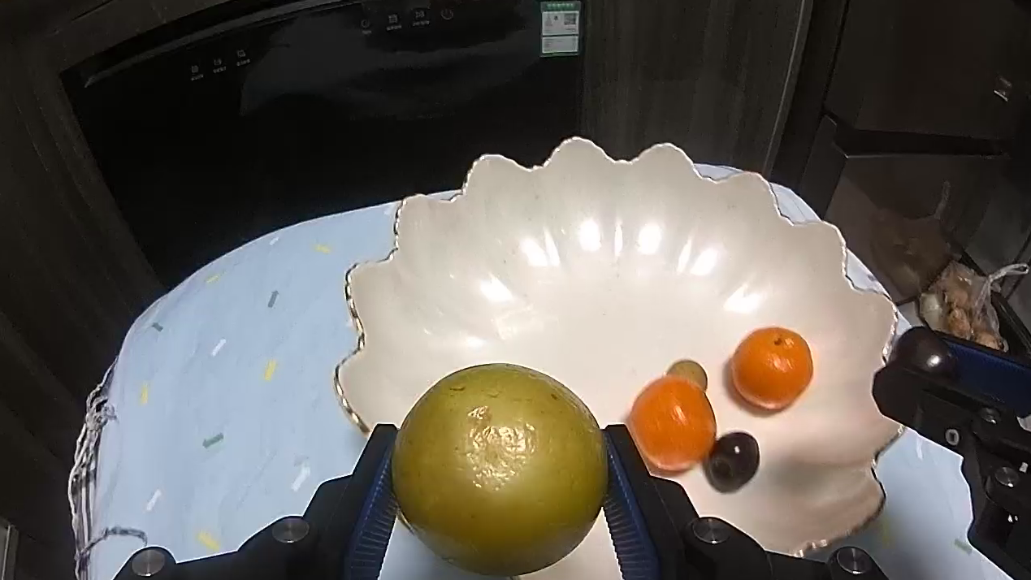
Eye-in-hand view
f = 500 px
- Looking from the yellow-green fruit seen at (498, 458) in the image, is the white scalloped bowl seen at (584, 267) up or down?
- Up
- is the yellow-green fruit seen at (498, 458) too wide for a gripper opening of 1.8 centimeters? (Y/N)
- Y
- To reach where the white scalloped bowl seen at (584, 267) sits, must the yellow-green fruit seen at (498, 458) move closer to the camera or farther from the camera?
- Farther
